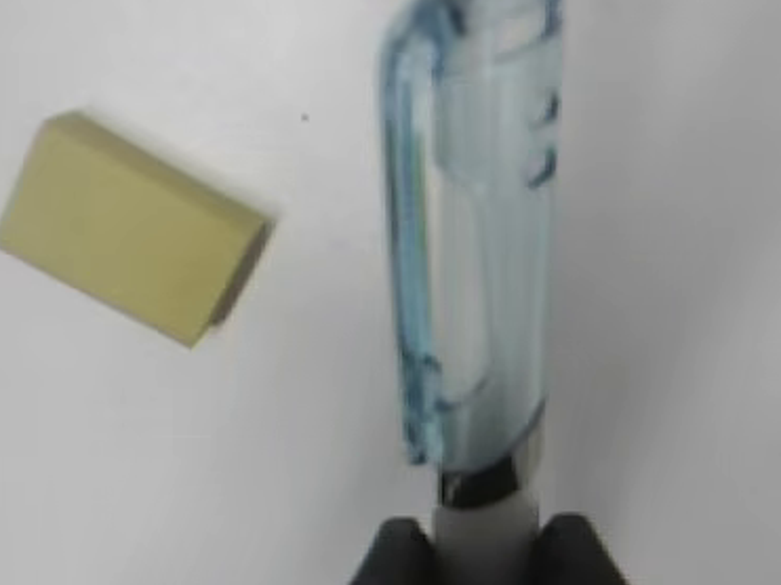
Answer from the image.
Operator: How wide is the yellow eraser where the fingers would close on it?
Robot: 0.021 m
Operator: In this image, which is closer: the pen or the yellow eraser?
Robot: the pen
